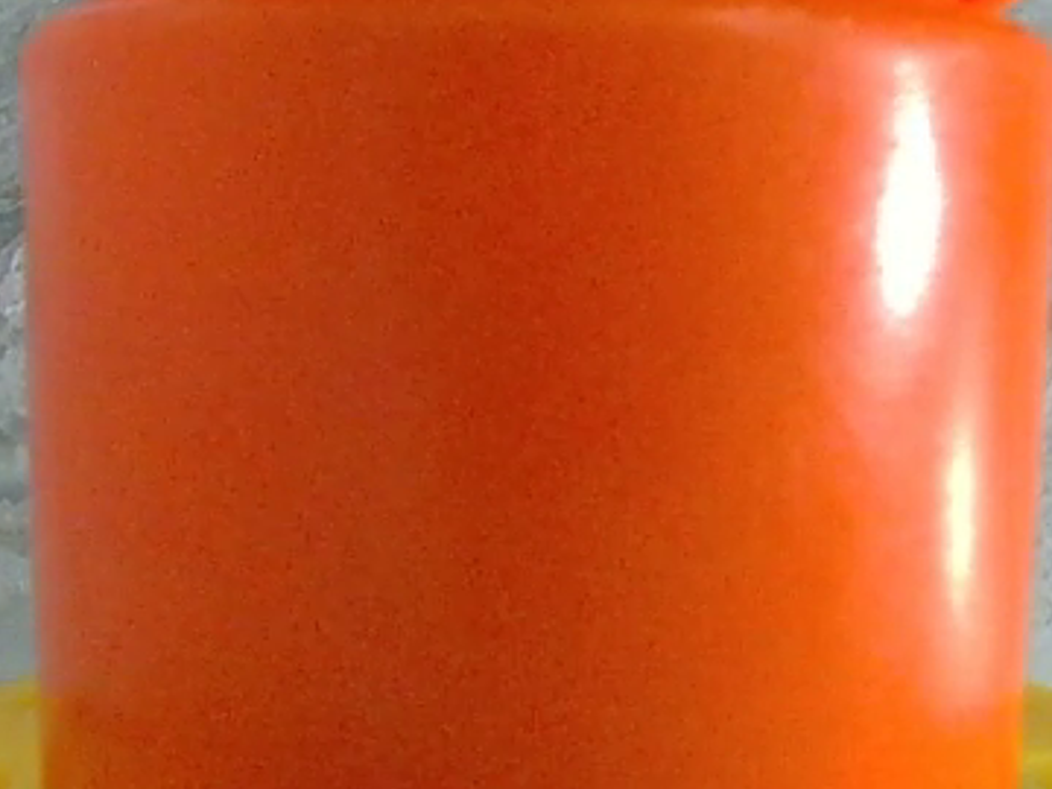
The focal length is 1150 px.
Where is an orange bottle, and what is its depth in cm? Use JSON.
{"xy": [547, 115], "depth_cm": 4.6}
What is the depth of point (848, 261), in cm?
4.9
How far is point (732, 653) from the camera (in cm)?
5.0
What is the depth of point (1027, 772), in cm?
6.9
